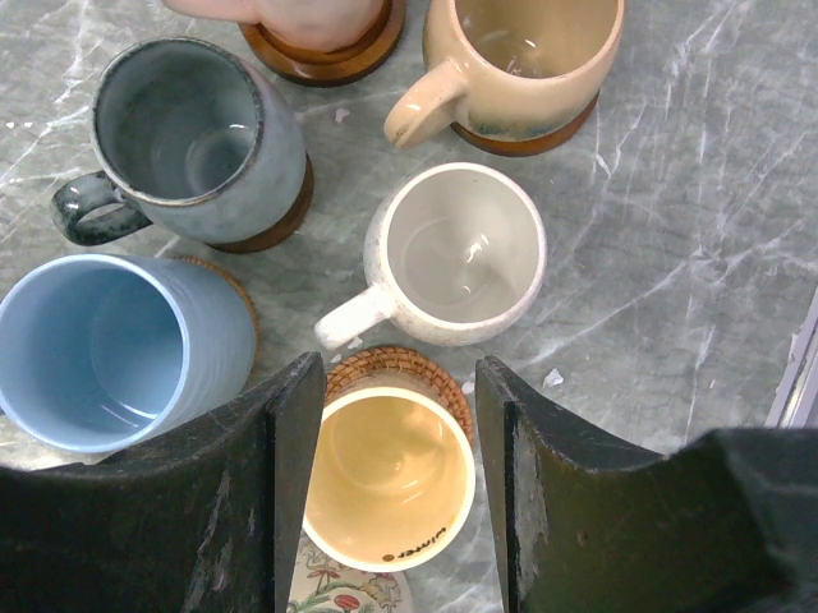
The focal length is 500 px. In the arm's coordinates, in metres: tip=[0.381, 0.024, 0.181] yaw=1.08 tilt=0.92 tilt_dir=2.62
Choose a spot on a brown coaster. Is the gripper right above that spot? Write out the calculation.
Brown coaster: at (348, 64)
Spot straight below the gripper: (404, 339)
Gap right in the image ~ -0.035 m
Gap up in the image ~ 0.172 m
Image right, in the arm's axes = (cos(yaw), sin(yaw)) = (cos(1.08), sin(1.08)) = (0.471, 0.882)
Image up, in the arm's axes = (-sin(yaw), cos(yaw)) = (-0.882, 0.471)
Move = gap right * image right + gap up * image up = -0.035 * (0.471, 0.882) + 0.172 * (-0.882, 0.471) = (-0.168, 0.050) m
Target = tip + move = (0.381, 0.024) + (-0.168, 0.050) = (0.213, 0.074) m
Length of the move = sqrt((-0.168)**2 + 0.050**2) = 0.175 m
Lined up (within 0.02 m)? 0.175 >= 0.02, so no
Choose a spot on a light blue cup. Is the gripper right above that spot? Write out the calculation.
Light blue cup: at (123, 348)
Spot straight below the gripper: (404, 339)
Gap right in the image ~ -0.172 m
Gap up in the image ~ -0.006 m
Image right, in the arm's axes = (cos(yaw), sin(yaw)) = (cos(1.08), sin(1.08)) = (0.471, 0.882)
Image up, in the arm's axes = (-sin(yaw), cos(yaw)) = (-0.882, 0.471)
Move = gap right * image right + gap up * image up = -0.172 * (0.471, 0.882) + (-0.006) * (-0.882, 0.471) = (-0.076, -0.155) m
Target = tip + move = (0.381, 0.024) + (-0.076, -0.155) = (0.305, -0.131) m
Length of the move = sqrt((-0.076)**2 + (-0.155)**2) = 0.173 m
Lined up (within 0.02 m)? 0.173 >= 0.02, so no
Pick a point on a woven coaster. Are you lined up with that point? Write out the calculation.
Woven coaster: at (220, 271)
Spot straight below the gripper: (404, 339)
Gap right in the image ~ -0.116 m
Gap up in the image ~ 0.042 m
Image right, in the arm's axes = (cos(yaw), sin(yaw)) = (cos(1.08), sin(1.08)) = (0.471, 0.882)
Image up, in the arm's axes = (-sin(yaw), cos(yaw)) = (-0.882, 0.471)
Move = gap right * image right + gap up * image up = -0.116 * (0.471, 0.882) + 0.042 * (-0.882, 0.471) = (-0.092, -0.083) m
Target = tip + move = (0.381, 0.024) + (-0.092, -0.083) = (0.289, -0.059) m
Length of the move = sqrt((-0.092)**2 + (-0.083)**2) = 0.124 m
Lined up (within 0.02 m)? 0.124 >= 0.02, so no
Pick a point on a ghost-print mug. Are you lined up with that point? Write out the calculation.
Ghost-print mug: at (197, 139)
Spot straight below the gripper: (404, 339)
Gap right in the image ~ -0.126 m
Gap up in the image ~ 0.121 m
Image right, in the arm's axes = (cos(yaw), sin(yaw)) = (cos(1.08), sin(1.08)) = (0.471, 0.882)
Image up, in the arm's axes = (-sin(yaw), cos(yaw)) = (-0.882, 0.471)
Move = gap right * image right + gap up * image up = -0.126 * (0.471, 0.882) + 0.121 * (-0.882, 0.471) = (-0.166, -0.054) m
Target = tip + move = (0.381, 0.024) + (-0.166, -0.054) = (0.215, -0.030) m
Length of the move = sqrt((-0.166)**2 + (-0.054)**2) = 0.175 m
Lined up (within 0.02 m)? 0.175 >= 0.02, so no
